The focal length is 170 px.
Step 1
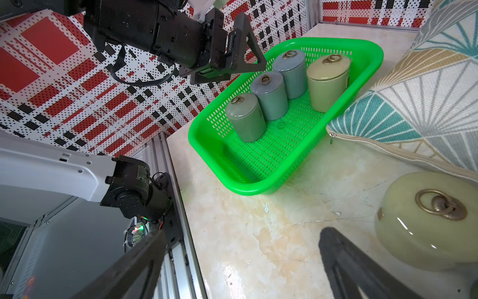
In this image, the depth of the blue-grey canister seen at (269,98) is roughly 15.1 inches.
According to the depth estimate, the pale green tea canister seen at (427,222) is 6.2 inches from the camera.
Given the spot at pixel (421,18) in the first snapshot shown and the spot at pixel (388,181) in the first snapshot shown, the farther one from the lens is the spot at pixel (421,18) in the first snapshot shown.
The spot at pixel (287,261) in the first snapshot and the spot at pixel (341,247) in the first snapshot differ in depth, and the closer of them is the spot at pixel (341,247) in the first snapshot.
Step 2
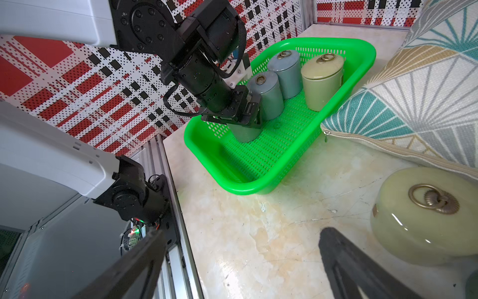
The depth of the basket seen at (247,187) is 9.5 inches.
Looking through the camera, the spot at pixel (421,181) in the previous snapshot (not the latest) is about 7.0 inches away.
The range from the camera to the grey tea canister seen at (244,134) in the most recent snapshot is 15.6 inches.
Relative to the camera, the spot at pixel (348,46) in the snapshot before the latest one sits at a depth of 13.5 inches.
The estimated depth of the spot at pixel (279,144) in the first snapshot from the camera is 15.2 inches.
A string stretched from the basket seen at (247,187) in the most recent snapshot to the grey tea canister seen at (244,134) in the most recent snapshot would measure 7.0 inches.
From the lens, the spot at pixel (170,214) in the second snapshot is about 14.9 inches away.
